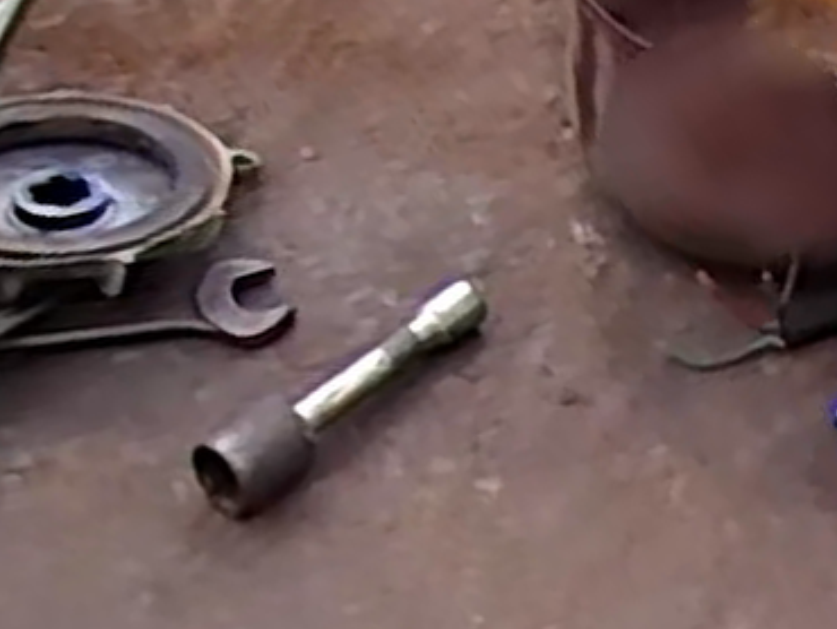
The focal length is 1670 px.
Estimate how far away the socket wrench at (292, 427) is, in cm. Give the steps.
Edges: (205, 496), (482, 292)
Real span parallel to the image plane ~ 14.4 cm
Span in pixels = sqrt((482 - 205)**2 + (496 - 292)**2) = 344 px
Distance from the camera = focal length * real span / span in pixels = 1670 * 14.4 / 344 = 69.9 cm
